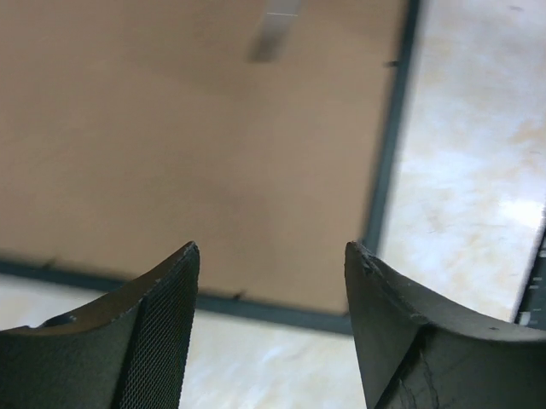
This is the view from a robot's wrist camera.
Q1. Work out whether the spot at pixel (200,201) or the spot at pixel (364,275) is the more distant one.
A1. the spot at pixel (200,201)

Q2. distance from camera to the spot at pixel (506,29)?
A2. 31.3 cm

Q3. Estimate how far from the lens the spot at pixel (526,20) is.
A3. 31.5 cm

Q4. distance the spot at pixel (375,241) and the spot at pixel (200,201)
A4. 13.8 cm

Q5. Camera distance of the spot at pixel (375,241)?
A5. 28.8 cm

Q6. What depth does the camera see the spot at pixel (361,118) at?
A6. 29.0 cm

